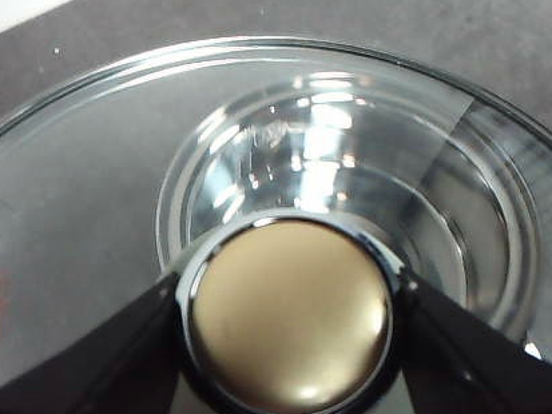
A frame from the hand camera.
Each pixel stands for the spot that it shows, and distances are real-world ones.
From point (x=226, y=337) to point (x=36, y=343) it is 4.9 in.
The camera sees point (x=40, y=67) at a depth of 24.2 in.
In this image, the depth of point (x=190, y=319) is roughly 4.5 in.
